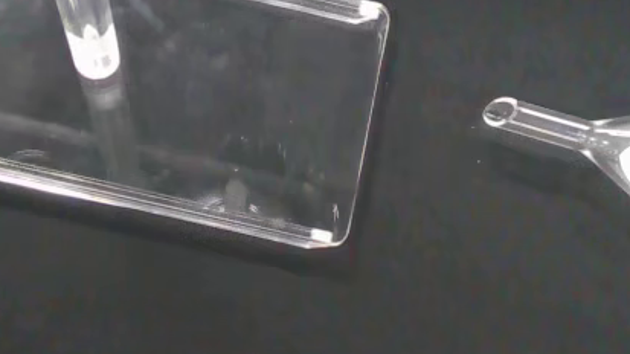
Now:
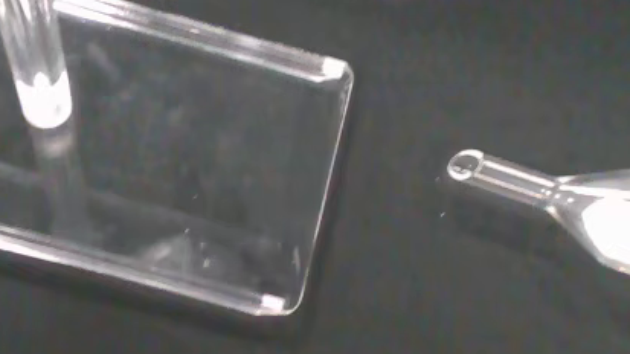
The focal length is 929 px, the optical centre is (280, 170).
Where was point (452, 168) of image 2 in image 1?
[487, 115]
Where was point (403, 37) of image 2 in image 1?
out of view
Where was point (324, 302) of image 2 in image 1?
[366, 243]
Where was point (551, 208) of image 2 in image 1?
[587, 151]
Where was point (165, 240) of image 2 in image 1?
[214, 189]
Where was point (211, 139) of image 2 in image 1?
[253, 90]
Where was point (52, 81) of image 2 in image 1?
[101, 33]
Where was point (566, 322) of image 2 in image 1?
[605, 258]
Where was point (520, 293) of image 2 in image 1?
[560, 231]
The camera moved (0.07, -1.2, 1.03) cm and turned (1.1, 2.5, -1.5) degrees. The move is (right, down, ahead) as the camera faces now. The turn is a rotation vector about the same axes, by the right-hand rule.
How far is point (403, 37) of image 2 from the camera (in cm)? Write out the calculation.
Match in image 1: out of view, so can't triangulate
Depth by eye ≈ 34.9 cm
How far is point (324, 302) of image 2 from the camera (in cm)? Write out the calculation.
Match in image 1: (366, 243)
Lens distortion: small
Corrected for the turn = (366, 243) rotated by (-1.1, -2.5, 1.5) degrees = (323, 262)
Disparity in y = 262 - 302 = -40 px
Pixels from centre = 262 - 170 = 92 px
Depth = (focal length * move down - pixels from centre * move ahead) / disparity = (929 * (-1.2) - 92 * 1.03) / (-40) = (-1114.8 - 94.76) / (-40) = -1209.56 / (-40) = 30.2 cm
